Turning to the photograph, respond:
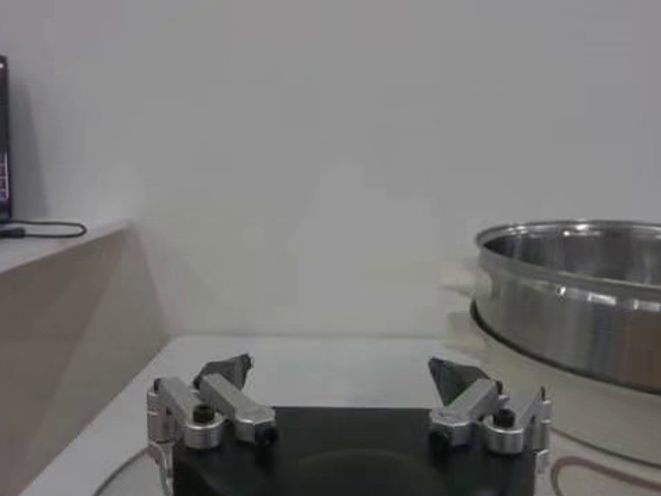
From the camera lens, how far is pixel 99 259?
78.6 centimetres

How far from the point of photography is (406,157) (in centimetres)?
71.2

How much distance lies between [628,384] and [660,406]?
22 millimetres

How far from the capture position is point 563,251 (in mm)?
527

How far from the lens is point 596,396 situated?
12.95 inches

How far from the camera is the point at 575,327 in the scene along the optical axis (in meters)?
0.330

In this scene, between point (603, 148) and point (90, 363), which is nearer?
point (603, 148)

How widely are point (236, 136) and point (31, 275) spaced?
0.454 m

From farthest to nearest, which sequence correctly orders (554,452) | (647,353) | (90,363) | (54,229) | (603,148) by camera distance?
(90,363), (603,148), (54,229), (554,452), (647,353)

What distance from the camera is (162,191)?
0.754 meters

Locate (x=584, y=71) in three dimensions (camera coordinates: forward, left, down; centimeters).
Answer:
(66.9, -37.1, -25.8)

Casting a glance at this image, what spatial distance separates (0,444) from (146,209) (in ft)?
1.914

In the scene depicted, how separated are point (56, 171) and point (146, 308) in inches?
10.93

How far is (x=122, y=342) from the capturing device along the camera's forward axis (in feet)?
2.667

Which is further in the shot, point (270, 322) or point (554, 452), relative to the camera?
point (270, 322)

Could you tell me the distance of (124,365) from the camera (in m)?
0.822

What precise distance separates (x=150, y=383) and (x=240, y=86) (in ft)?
1.521

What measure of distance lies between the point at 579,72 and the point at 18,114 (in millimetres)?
893

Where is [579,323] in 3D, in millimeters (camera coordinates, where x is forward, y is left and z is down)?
(328, -179, 54)

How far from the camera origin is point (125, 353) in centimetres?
81.7

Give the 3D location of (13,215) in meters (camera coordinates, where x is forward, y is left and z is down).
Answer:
(0.726, 0.516, -0.053)

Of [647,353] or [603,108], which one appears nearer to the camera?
[647,353]

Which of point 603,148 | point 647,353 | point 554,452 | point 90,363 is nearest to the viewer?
point 647,353
